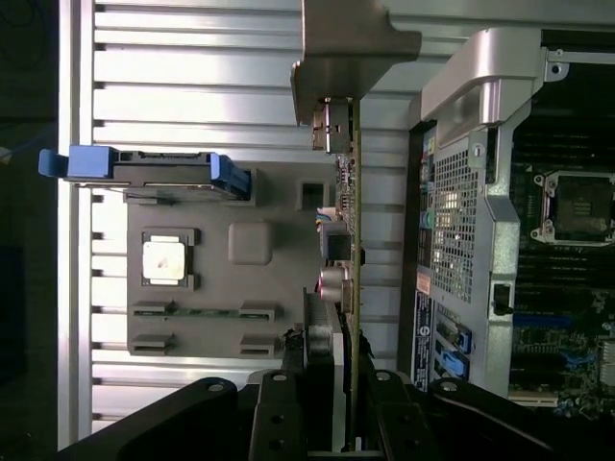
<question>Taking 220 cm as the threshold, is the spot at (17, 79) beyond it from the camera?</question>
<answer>No.</answer>
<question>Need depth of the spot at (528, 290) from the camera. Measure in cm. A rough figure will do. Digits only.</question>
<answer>38</answer>
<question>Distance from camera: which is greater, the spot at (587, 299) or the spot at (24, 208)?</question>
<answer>spot at (24, 208)</answer>
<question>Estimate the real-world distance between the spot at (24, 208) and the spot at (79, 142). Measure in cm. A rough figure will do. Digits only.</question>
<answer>112</answer>
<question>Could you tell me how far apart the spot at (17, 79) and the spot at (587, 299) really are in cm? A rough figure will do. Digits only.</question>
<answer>163</answer>
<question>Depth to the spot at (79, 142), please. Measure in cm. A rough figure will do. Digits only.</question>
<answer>40</answer>
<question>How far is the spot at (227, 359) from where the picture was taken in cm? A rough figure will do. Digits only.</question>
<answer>41</answer>
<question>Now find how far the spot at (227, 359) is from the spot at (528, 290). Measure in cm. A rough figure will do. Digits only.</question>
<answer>32</answer>
